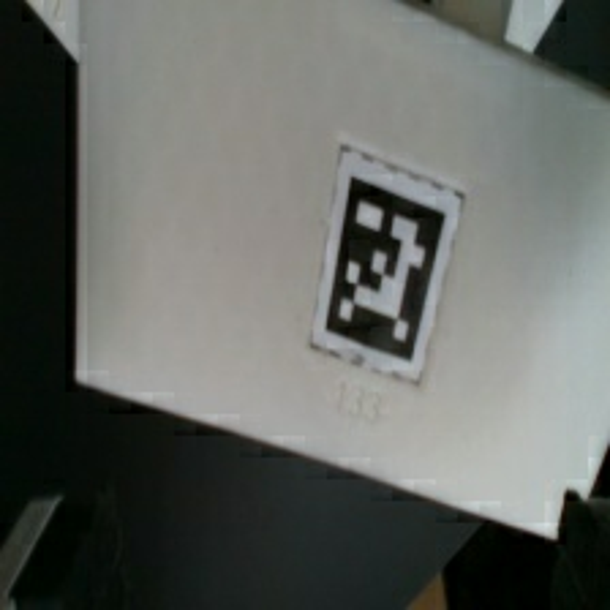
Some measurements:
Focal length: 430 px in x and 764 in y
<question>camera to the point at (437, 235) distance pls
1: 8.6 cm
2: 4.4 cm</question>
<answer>1</answer>
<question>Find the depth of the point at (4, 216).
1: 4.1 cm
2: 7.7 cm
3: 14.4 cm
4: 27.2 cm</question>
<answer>4</answer>
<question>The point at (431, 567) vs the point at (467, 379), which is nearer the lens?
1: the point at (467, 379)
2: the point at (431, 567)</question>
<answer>1</answer>
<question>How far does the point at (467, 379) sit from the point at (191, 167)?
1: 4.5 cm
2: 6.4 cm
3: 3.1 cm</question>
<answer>2</answer>
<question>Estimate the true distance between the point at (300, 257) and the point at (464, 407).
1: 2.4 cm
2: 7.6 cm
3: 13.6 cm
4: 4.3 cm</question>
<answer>4</answer>
